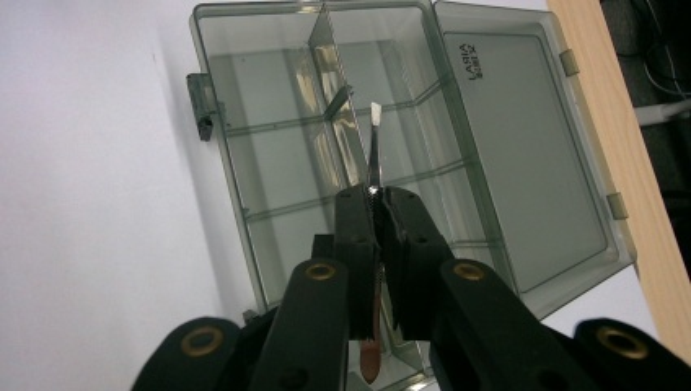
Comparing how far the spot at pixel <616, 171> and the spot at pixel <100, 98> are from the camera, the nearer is the spot at pixel <100, 98>.
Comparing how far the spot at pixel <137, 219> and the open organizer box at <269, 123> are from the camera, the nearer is the spot at pixel <137, 219>.
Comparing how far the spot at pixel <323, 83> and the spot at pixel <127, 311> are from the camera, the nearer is the spot at pixel <127, 311>.
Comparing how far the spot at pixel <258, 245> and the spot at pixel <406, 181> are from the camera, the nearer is the spot at pixel <258, 245>.
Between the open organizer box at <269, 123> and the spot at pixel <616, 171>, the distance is 12 inches.
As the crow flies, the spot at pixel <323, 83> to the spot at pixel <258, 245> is 4 inches.
